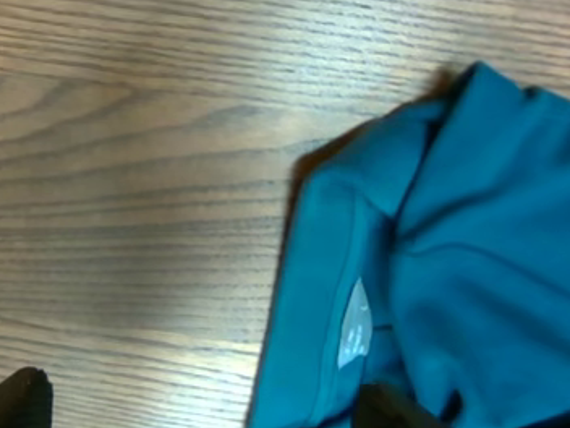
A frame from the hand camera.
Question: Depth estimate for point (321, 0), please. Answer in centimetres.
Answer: 23.2 cm

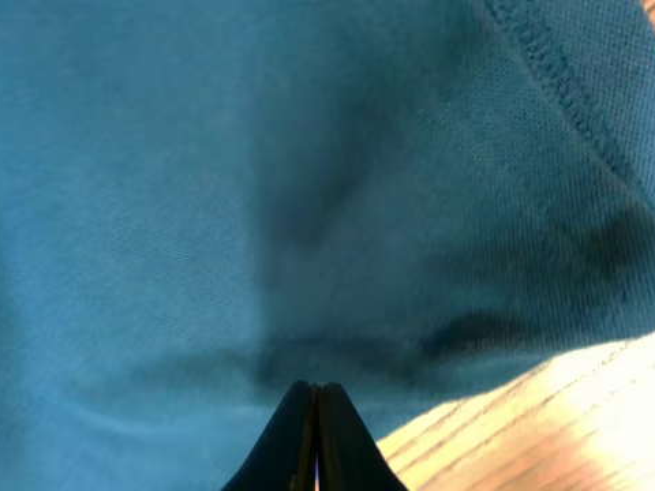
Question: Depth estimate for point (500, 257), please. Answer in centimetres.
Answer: 11.5 cm

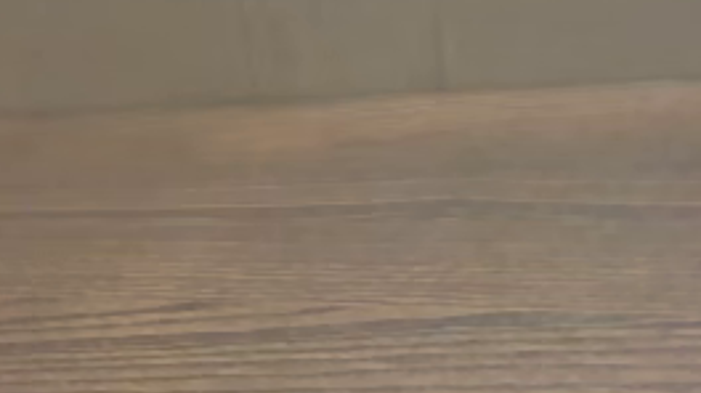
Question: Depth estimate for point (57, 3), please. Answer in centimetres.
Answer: 66.9 cm

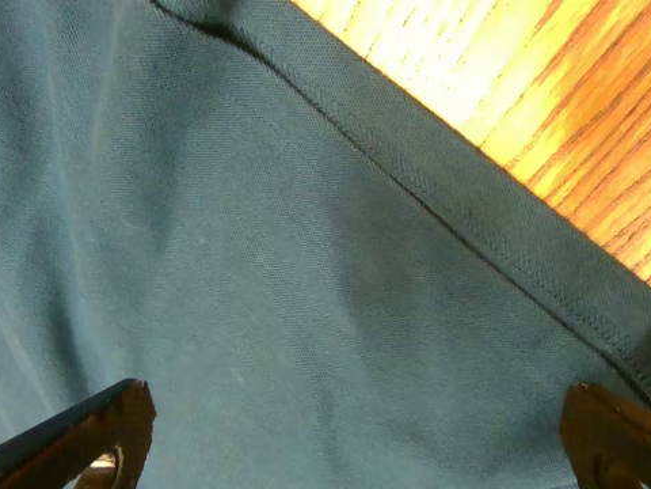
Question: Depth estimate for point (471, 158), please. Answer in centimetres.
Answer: 13.9 cm

